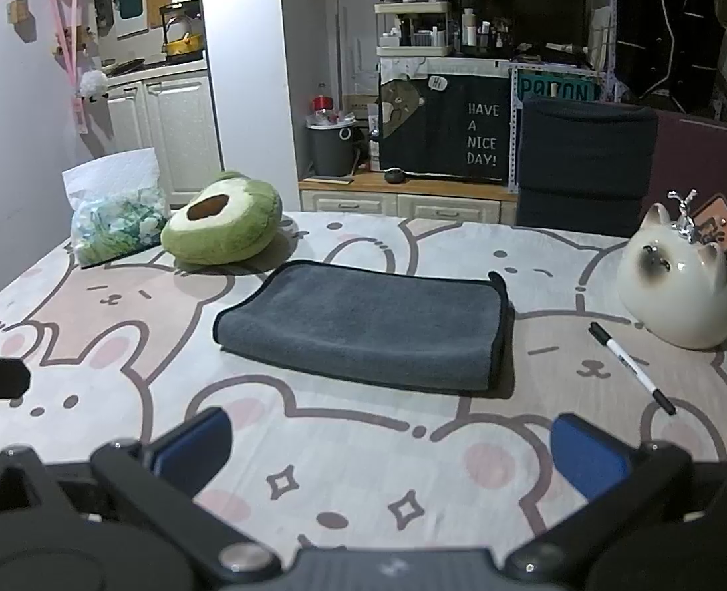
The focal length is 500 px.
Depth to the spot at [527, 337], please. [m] Around 0.52 m.
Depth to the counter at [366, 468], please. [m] Around 0.39 m.
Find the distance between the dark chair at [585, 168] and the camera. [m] Around 1.23 m.
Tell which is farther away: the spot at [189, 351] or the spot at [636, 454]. The spot at [189, 351].
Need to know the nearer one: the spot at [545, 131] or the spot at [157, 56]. The spot at [545, 131].
